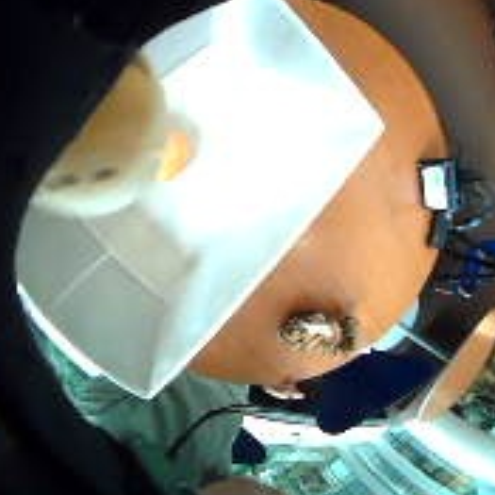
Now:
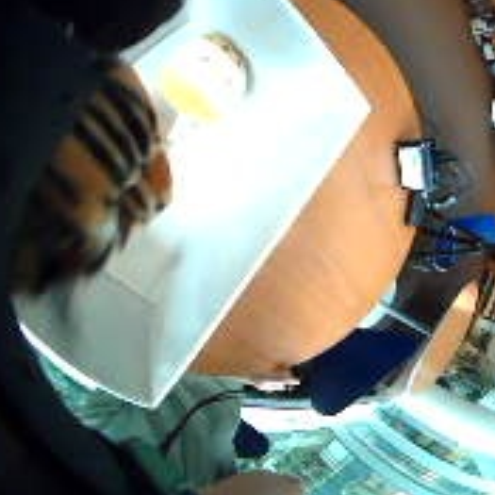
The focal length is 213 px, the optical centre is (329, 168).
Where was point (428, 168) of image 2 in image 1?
[452, 188]
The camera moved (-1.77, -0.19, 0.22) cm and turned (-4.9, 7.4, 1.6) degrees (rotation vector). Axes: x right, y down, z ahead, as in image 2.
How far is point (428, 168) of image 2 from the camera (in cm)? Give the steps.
Same point in image 1: (452, 188)
Lens distortion: too large to triangulate
Depth ≈ 54.1 cm
